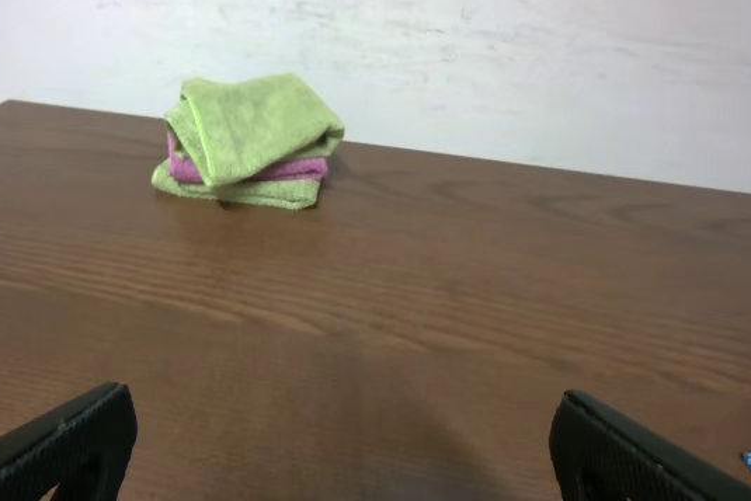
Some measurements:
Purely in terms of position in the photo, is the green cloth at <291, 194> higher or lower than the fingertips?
Higher
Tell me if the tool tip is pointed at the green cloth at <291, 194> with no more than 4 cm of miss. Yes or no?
No
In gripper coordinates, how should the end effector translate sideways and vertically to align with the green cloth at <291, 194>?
Left by 5.0 cm and down by 8.0 cm
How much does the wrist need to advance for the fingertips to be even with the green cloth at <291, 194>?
36.6 cm
